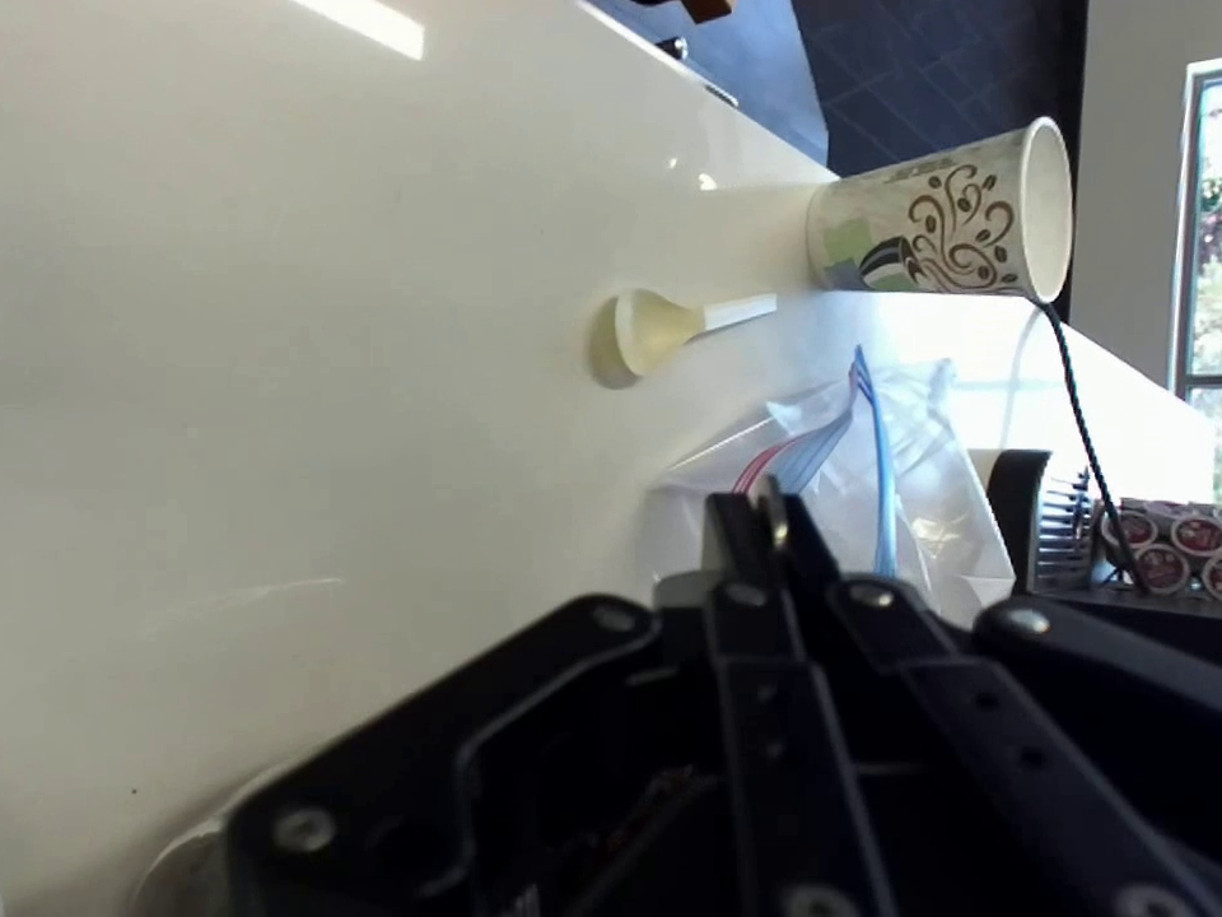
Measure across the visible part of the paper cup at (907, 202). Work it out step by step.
Physical size ~ 12.6 cm
Opposite edges: (813, 197), (1071, 211)
Size in pixels = sqrt((1071 - 813)**2 + (211 - 197)**2) = 258 px
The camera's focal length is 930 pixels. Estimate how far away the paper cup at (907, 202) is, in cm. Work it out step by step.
Distance from the camera = focal length * physical size / size in pixels = 930 * 12.6 / 258 = 45.4 cm
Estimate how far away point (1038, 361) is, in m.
0.858
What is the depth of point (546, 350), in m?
0.349
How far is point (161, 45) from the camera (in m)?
0.236
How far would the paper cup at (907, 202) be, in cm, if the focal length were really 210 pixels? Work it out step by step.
Distance from the camera = focal length * physical size / size in pixels = 210 * 12.6 / 258 = 10.3 cm
